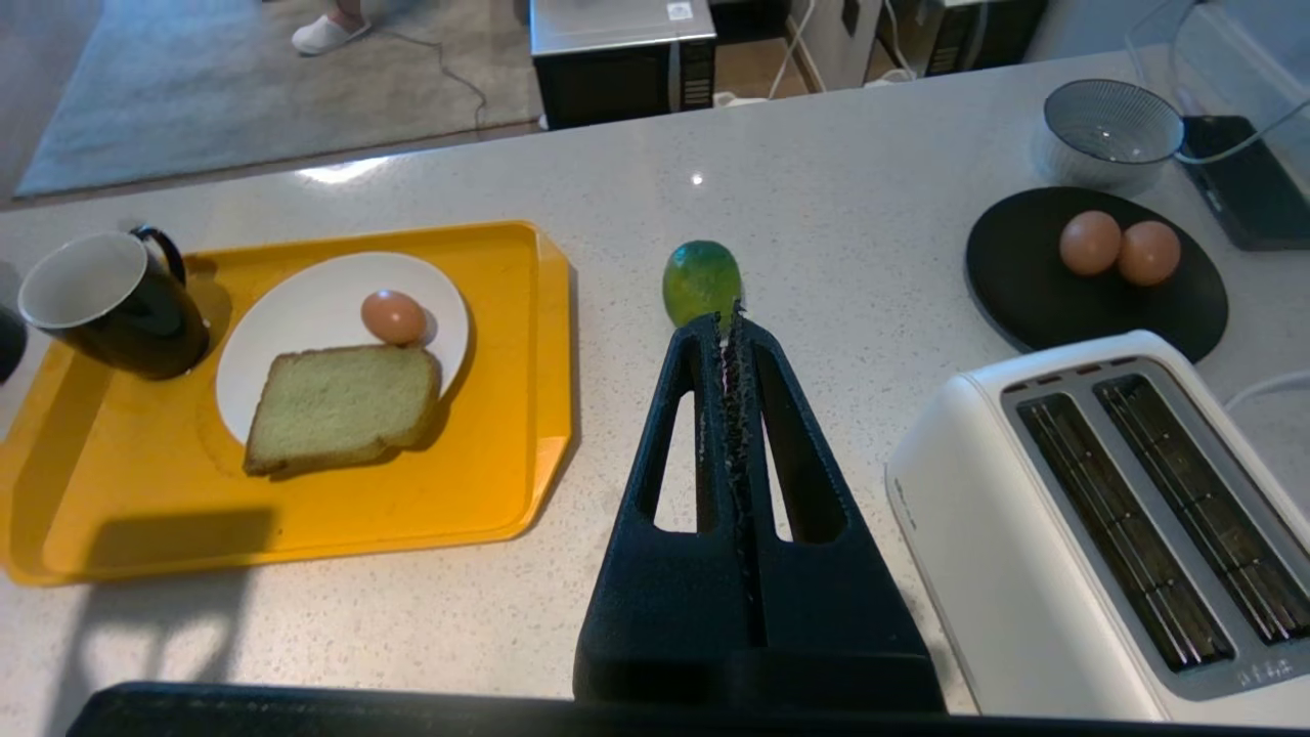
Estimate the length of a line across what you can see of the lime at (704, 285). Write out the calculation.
Physical size ~ 6.5 cm
Edge pixels: (662, 278), (743, 292)
Apparent size = sqrt((743 - 662)**2 + (292 - 278)**2) = 82 px
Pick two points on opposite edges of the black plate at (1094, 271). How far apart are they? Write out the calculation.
Physical size ~ 20.2 cm
Edge pixels: (966, 261), (1222, 281)
Apparent size = sqrt((1222 - 966)**2 + (281 - 261)**2) = 257 px
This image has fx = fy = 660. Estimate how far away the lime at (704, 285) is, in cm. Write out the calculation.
Depth = focal length * physical size / apparent size = 660 * 6.5 / 82 = 52.3 cm
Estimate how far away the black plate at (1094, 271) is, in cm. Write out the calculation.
Depth = focal length * physical size / apparent size = 660 * 20.2 / 257 = 51.9 cm
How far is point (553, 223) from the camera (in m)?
0.621
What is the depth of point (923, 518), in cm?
40.1
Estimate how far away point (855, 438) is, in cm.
49.6
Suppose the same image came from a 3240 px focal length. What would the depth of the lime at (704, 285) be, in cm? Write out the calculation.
Depth = focal length * physical size / apparent size = 3240 * 6.5 / 82 = 256.8 cm
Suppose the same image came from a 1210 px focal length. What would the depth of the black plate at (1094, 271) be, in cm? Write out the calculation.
Depth = focal length * physical size / apparent size = 1210 * 20.2 / 257 = 95.1 cm
